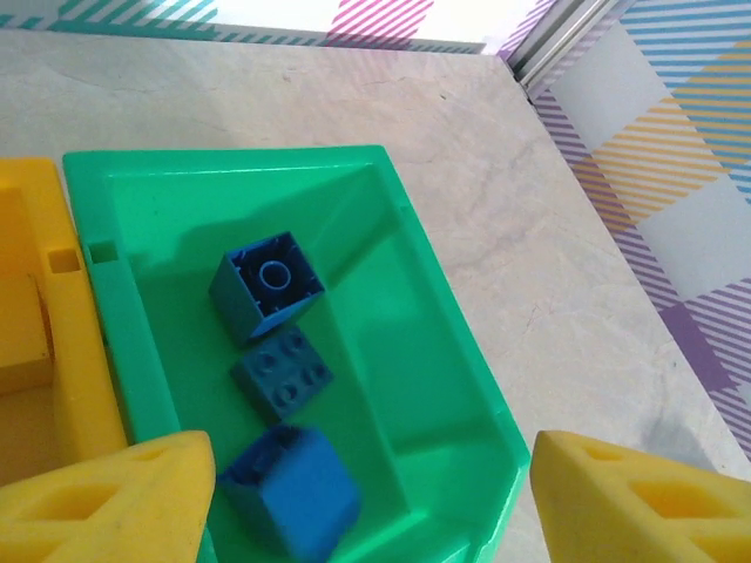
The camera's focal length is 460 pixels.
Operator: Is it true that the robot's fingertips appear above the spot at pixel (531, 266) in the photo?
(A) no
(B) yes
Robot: (A)
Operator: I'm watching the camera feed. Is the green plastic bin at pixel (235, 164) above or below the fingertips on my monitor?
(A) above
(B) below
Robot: (A)
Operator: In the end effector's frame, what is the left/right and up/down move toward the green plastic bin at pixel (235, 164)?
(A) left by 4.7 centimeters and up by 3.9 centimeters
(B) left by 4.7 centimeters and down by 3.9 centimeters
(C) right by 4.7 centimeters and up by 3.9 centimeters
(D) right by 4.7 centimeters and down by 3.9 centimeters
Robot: (A)
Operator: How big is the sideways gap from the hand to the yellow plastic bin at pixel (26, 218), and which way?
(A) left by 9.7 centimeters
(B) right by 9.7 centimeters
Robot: (A)
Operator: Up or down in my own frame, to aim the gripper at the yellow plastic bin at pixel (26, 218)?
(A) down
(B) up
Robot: (B)
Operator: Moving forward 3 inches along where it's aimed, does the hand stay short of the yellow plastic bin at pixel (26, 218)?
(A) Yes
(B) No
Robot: (B)
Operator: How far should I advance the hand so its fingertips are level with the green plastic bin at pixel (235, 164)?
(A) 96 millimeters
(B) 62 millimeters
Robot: (A)
